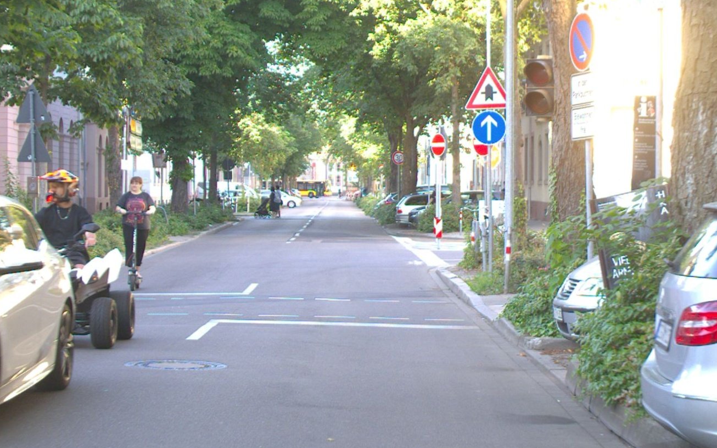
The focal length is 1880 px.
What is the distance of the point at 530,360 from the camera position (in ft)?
57.3

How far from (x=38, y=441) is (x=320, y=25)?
6110cm

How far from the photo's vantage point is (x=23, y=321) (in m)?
11.6

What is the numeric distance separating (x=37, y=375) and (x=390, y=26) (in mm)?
55673

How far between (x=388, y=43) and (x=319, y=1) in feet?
12.2

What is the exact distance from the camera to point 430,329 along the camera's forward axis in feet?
70.3

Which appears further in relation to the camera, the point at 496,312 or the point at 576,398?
the point at 496,312

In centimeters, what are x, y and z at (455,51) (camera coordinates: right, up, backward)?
(332, 583, -6378)

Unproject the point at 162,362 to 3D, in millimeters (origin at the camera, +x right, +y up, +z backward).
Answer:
(-1674, -1175, -16064)

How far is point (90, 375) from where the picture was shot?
14.1 m

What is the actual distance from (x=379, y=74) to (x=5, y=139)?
18182mm

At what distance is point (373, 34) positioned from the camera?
67424 millimetres

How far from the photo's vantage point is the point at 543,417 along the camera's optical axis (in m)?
13.0

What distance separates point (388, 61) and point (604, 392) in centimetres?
5744

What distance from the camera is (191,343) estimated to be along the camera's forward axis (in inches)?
711

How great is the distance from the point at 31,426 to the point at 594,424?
3757 mm

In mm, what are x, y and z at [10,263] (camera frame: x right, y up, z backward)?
(-2180, -248, -11815)

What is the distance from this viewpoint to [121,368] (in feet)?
50.2

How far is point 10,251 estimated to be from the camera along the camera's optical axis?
39.3 ft
